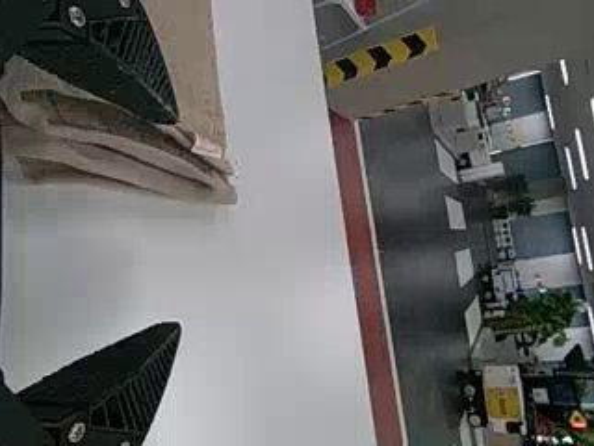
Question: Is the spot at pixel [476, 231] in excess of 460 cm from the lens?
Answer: yep

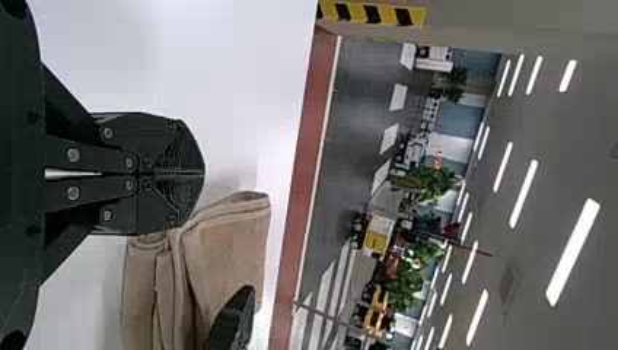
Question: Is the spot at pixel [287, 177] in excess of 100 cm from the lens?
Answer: nope

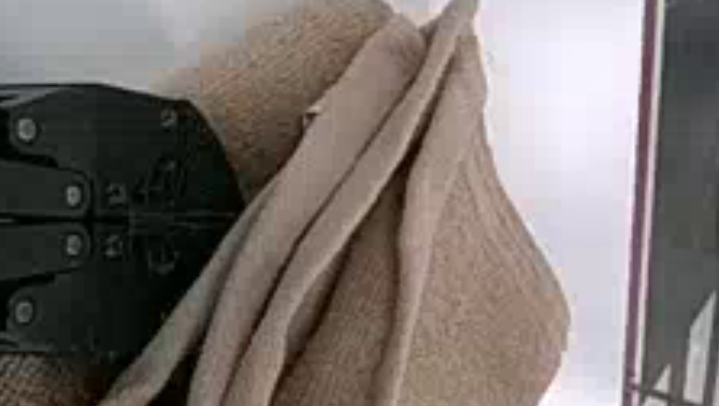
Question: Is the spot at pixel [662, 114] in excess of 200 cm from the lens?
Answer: yep

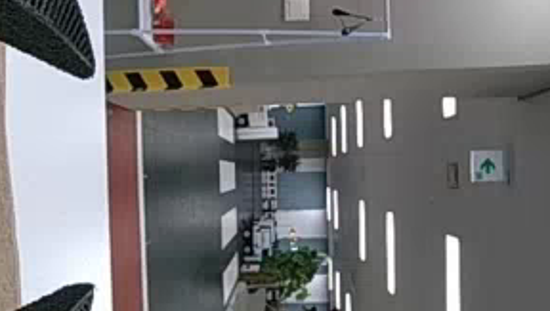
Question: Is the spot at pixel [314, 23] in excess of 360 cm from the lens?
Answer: nope

